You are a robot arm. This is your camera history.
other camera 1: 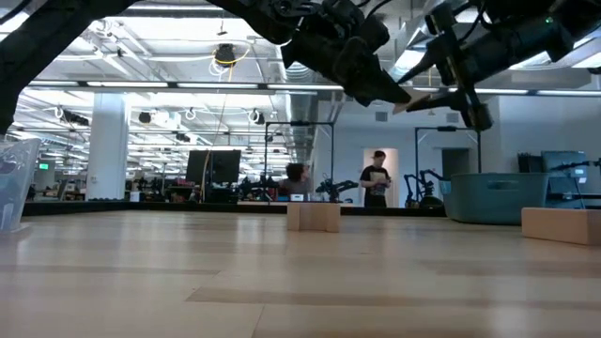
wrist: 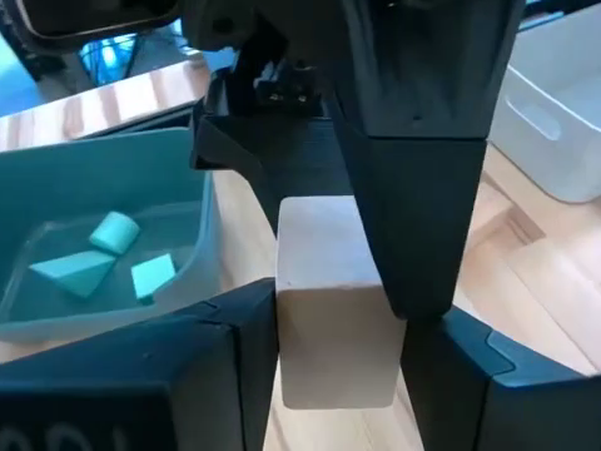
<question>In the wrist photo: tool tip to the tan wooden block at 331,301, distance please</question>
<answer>roughly 20 mm</answer>
